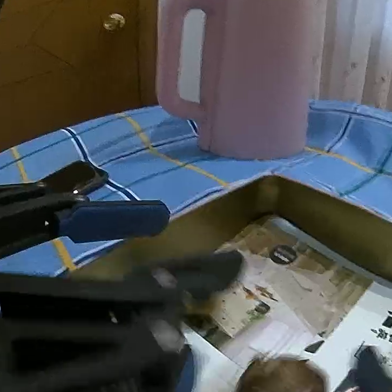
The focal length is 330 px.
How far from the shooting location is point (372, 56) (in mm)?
928

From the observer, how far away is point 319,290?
0.187m

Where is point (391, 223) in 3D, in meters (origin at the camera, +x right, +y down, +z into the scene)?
(0.115, 0.012, 0.173)

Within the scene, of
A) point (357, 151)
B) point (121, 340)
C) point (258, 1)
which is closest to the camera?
point (121, 340)

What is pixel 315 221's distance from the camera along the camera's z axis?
0.220 meters

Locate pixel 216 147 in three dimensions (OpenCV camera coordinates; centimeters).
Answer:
(2.3, -5.8, 38.9)

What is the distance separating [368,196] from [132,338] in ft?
0.934

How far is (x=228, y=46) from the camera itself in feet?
1.103

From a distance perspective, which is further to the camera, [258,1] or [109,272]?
[258,1]

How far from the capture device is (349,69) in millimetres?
903

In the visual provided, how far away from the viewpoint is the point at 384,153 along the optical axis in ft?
1.123

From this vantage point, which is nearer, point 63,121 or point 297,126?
point 297,126

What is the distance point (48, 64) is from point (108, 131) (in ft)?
2.222

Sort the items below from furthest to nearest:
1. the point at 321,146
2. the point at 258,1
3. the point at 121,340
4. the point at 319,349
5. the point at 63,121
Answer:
the point at 63,121 > the point at 321,146 > the point at 258,1 > the point at 319,349 > the point at 121,340

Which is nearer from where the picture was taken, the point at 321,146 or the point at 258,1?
the point at 258,1

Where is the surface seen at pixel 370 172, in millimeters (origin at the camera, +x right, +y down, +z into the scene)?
(190, -32, 332)

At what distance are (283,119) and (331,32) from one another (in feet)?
2.452

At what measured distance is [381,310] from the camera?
16.3 centimetres

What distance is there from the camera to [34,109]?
948 mm

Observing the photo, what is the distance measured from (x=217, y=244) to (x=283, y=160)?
18.3cm

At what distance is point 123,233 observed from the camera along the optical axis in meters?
0.158

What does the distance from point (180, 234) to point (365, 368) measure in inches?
5.20

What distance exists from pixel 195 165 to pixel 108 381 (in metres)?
0.309
